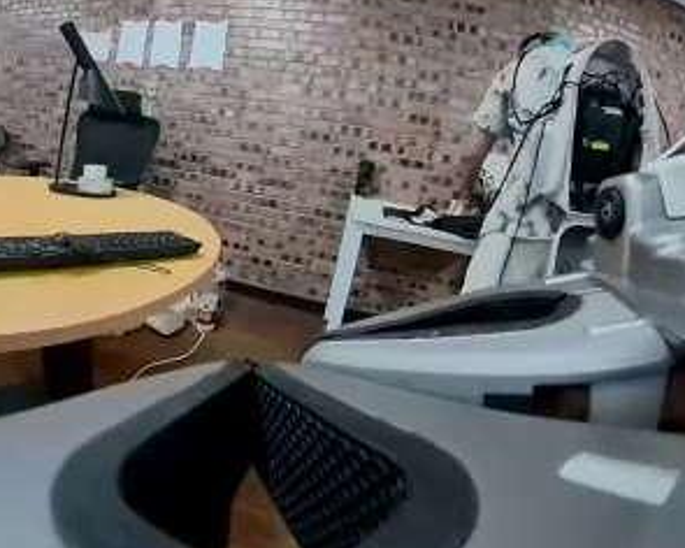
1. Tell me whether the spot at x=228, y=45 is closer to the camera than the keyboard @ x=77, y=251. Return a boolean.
False
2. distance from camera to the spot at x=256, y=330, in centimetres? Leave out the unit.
187.0
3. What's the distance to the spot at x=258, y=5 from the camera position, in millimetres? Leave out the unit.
1602
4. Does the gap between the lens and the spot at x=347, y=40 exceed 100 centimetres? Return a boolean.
True
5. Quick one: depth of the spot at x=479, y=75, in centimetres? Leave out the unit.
176.7
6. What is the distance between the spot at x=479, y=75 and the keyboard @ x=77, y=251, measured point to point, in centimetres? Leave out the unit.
206.9
